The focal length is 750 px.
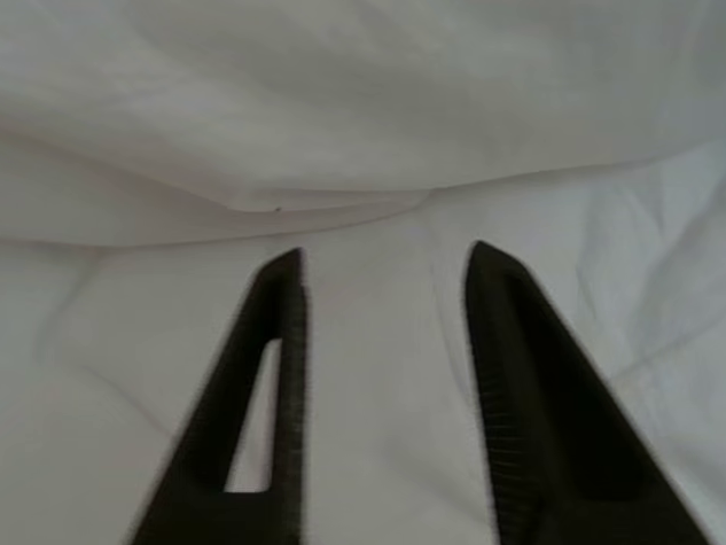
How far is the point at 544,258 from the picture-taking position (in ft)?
0.802

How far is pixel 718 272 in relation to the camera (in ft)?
0.777

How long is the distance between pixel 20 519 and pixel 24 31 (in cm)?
13.6

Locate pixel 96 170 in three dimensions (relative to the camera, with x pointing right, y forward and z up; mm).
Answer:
(-75, 208, 29)

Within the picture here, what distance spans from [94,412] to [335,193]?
0.102m

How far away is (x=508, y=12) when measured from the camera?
19.9 cm

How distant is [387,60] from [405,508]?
12.1 centimetres

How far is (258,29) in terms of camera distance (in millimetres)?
188

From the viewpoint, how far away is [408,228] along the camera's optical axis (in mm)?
254

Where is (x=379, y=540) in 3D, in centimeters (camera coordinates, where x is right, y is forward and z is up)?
(0.4, 20.2, -7.3)

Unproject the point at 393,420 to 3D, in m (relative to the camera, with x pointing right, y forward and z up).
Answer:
(0.009, 0.221, -0.044)

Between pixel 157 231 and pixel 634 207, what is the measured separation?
0.509 ft

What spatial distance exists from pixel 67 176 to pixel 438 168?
0.107 meters

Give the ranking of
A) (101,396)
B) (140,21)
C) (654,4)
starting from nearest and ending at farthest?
(140,21)
(654,4)
(101,396)

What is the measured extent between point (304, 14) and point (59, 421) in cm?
14.3

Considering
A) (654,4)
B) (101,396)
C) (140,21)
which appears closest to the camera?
(140,21)

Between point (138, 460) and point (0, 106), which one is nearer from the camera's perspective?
point (0, 106)

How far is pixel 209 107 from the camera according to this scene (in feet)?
0.638

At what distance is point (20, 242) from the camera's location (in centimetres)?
25.5

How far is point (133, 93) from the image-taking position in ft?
0.620

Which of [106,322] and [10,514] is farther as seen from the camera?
[106,322]

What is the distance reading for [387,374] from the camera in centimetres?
22.9

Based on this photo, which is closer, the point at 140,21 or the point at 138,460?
the point at 140,21
